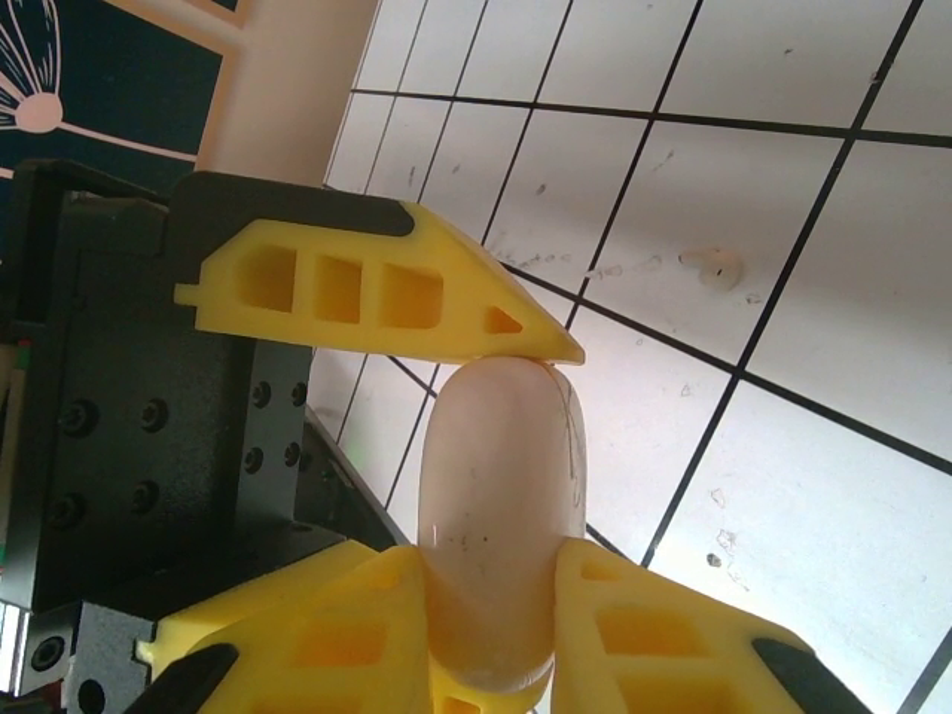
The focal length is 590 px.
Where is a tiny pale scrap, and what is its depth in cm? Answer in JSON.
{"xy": [719, 269], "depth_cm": 25.4}
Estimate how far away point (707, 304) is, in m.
0.26
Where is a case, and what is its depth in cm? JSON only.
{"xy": [499, 493], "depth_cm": 8.4}
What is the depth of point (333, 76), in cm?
65.2
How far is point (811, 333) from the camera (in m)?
0.22
